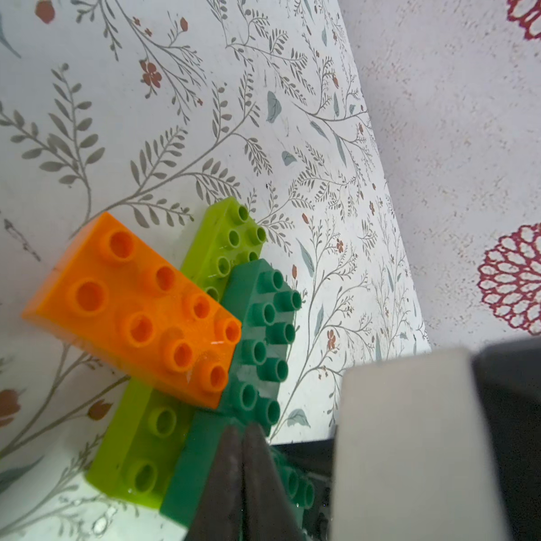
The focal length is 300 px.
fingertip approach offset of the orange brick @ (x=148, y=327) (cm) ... 1.3
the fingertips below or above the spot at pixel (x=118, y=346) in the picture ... below
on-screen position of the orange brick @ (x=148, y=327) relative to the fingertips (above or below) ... above
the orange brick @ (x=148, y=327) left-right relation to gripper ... left
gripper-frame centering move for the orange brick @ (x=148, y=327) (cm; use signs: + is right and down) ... (-3.0, -3.1)
